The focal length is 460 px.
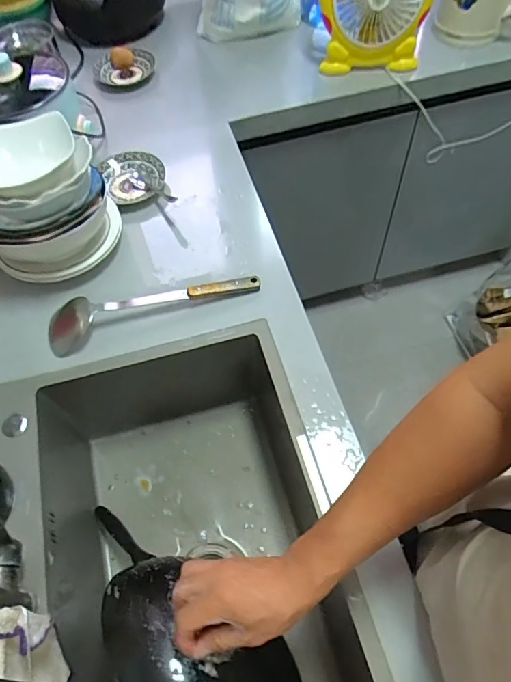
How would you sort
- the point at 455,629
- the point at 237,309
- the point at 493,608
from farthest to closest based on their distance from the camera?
the point at 237,309 → the point at 455,629 → the point at 493,608

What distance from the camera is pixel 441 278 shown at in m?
1.891

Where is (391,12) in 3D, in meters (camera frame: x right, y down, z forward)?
(0.307, -0.733, 1.154)

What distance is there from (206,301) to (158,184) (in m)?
0.336

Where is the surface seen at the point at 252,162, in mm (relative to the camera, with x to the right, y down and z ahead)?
(-10, -468, 1310)

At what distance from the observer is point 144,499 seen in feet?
2.676

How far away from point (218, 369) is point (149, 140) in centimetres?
75.2

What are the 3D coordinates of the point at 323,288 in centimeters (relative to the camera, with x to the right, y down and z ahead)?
(27.8, -20.1, 193.8)

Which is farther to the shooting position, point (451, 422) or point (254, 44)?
point (254, 44)

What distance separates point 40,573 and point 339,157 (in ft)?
4.046

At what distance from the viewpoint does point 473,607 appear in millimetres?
360

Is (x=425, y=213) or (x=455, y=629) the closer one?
(x=455, y=629)

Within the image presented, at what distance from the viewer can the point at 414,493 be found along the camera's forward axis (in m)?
0.386

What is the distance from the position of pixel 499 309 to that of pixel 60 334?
1.275 metres

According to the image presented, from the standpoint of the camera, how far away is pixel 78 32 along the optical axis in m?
1.399

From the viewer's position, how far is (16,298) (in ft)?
2.743

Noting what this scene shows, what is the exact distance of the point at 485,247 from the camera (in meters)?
1.902

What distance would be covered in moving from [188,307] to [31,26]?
3.119ft

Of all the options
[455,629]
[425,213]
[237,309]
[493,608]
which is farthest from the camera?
[425,213]

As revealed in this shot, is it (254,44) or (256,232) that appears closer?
(256,232)

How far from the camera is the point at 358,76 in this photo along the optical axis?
117.7cm

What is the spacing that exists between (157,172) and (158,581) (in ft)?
2.584

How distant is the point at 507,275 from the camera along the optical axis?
158.7cm
